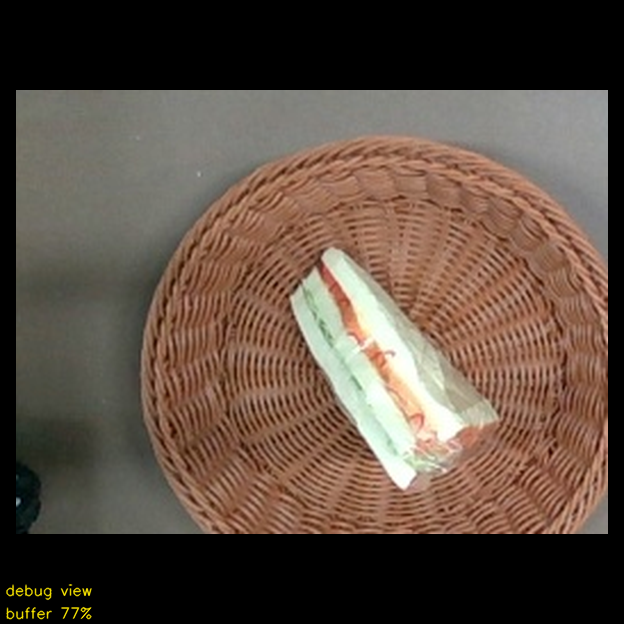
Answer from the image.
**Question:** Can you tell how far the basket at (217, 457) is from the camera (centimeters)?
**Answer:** Approx. 57.2cm

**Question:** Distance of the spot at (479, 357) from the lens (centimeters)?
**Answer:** Approx. 55.0cm

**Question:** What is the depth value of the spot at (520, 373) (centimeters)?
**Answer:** Approx. 54.9cm

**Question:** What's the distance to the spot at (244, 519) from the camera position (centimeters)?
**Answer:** Approx. 56.8cm

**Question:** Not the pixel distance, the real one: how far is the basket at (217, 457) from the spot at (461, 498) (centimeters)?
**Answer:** Approx. 15.8cm

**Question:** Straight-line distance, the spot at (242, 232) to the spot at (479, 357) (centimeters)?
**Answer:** Approx. 16.4cm

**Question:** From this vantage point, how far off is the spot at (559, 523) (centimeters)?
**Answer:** Approx. 52.3cm

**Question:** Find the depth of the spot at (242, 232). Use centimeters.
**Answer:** Approx. 53.4cm

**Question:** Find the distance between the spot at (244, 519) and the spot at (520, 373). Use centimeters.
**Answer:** Approx. 19.6cm

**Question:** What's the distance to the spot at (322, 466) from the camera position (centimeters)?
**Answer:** Approx. 58.3cm

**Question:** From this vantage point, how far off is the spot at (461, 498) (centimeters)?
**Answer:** Approx. 57.0cm

